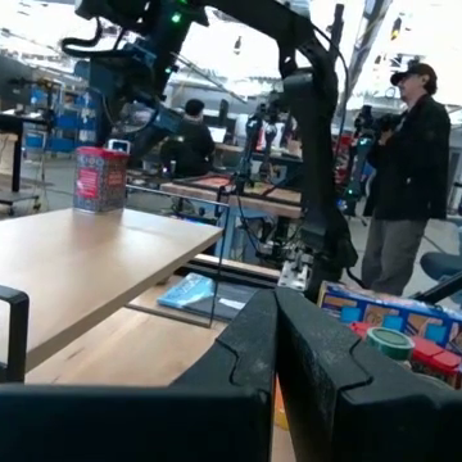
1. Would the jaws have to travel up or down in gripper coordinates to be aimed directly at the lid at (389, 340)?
down
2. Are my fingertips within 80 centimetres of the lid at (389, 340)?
yes
